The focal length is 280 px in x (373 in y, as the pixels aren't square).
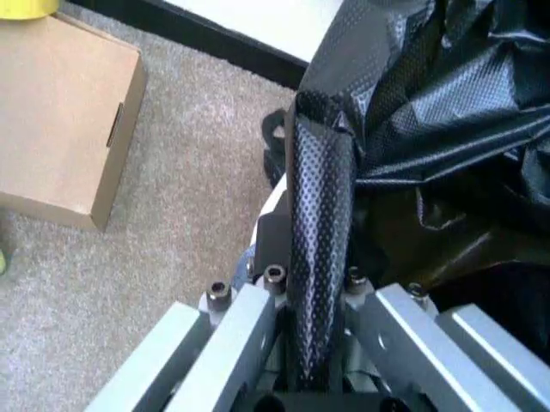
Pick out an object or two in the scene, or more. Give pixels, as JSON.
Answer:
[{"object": "garbage bag", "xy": [320, 224]}]

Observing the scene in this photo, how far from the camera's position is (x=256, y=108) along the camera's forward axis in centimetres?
47.3

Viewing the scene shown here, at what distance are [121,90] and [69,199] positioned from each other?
12.0 centimetres

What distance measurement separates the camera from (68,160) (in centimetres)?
31.3

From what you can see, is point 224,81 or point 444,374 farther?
point 224,81

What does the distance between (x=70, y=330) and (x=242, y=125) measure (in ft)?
1.014

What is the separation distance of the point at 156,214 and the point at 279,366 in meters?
0.332

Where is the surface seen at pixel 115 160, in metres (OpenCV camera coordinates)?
(-0.199, -0.046, 0.353)

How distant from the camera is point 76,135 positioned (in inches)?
12.68

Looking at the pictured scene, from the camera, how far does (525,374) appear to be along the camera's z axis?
64mm

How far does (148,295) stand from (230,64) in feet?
1.010

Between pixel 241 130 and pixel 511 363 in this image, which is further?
pixel 241 130

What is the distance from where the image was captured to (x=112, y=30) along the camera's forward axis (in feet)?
1.408

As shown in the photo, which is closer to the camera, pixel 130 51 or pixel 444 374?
pixel 444 374

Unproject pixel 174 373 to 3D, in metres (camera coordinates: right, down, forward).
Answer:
(-0.025, 0.031, 0.070)

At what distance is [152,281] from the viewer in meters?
0.359

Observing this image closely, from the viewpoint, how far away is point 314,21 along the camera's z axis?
412 millimetres

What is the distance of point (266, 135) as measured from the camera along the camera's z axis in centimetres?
46.6
